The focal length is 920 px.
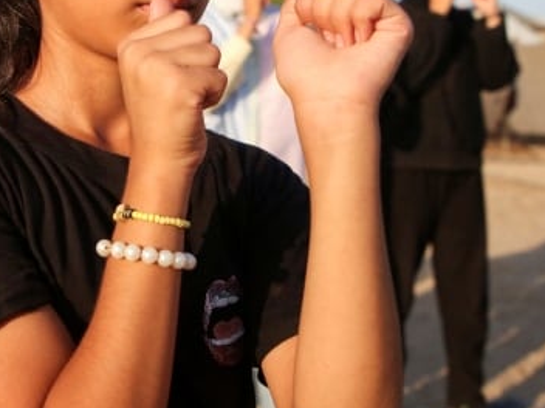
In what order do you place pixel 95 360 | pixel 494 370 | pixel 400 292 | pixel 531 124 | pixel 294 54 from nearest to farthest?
pixel 95 360 → pixel 294 54 → pixel 400 292 → pixel 494 370 → pixel 531 124

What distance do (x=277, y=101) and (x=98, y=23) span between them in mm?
2363

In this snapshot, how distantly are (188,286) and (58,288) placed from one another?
0.56 feet

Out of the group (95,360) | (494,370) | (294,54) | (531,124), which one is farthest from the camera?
(531,124)

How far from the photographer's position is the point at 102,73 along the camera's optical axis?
1327 millimetres

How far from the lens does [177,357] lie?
1.20 metres

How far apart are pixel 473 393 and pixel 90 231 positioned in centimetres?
370

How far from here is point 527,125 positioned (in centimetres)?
1914

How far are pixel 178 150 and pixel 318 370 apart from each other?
32 cm

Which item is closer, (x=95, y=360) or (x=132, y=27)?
(x=95, y=360)

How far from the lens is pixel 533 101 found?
1870 centimetres

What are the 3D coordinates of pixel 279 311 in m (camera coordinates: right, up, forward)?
(0.01, -0.15, 1.29)

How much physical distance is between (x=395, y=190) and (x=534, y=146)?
632 inches

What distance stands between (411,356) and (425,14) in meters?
2.48

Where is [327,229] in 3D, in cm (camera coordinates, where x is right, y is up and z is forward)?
(6, -3, 113)

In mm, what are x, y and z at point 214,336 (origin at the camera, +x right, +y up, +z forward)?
(-78, -175, 1234)

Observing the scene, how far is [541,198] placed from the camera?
43.0 feet

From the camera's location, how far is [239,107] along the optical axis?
353 cm

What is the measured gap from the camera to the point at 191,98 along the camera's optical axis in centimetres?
101

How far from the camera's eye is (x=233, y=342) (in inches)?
49.8

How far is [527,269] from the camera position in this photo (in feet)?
29.0

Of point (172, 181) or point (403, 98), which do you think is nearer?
point (172, 181)

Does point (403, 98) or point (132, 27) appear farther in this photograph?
point (403, 98)
